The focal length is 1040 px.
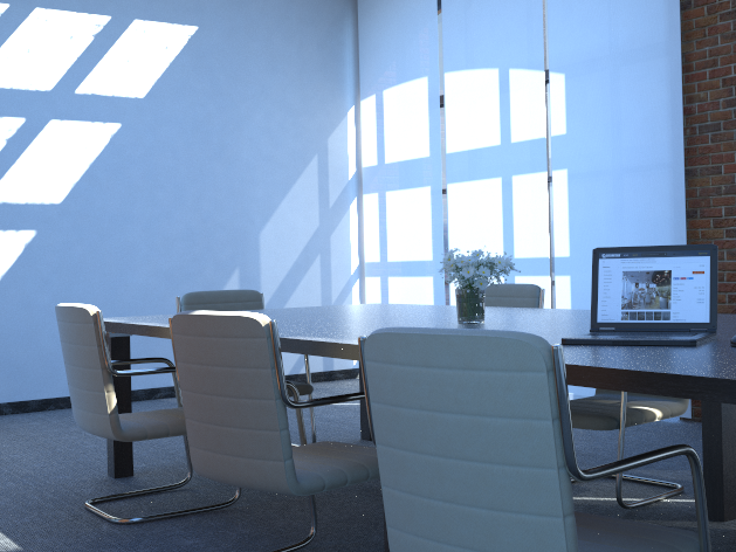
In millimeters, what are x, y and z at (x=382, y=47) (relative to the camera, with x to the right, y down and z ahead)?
(127, -2032, 9183)

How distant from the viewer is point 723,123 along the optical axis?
6.19m

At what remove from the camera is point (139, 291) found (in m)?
8.50

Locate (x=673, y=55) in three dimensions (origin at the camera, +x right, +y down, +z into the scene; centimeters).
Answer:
(192, -139, 640)

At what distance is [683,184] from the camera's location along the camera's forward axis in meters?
6.36

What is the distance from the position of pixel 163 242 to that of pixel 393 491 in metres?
6.57

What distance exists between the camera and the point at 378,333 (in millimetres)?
2256

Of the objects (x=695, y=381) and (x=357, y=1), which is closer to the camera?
(x=695, y=381)

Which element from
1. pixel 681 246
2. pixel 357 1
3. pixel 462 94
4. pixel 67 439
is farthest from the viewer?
pixel 357 1

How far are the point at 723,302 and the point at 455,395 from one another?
15.0 feet

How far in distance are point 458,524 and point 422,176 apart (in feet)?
22.0

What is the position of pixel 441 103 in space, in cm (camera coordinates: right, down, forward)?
(67, -155, 929)

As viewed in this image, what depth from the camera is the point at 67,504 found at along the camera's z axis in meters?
4.84

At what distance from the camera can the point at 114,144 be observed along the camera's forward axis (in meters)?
8.39

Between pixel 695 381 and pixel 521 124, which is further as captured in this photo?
pixel 521 124

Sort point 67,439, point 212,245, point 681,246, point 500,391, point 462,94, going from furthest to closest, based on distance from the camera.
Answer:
point 212,245 → point 462,94 → point 67,439 → point 681,246 → point 500,391

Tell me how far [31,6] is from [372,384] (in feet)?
21.9

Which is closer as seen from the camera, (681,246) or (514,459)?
(514,459)

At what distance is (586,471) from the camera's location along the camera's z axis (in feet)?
6.59

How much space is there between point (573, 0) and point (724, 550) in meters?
4.54

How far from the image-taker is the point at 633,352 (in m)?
2.66

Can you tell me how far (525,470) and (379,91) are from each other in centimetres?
749

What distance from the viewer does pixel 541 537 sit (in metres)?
2.03
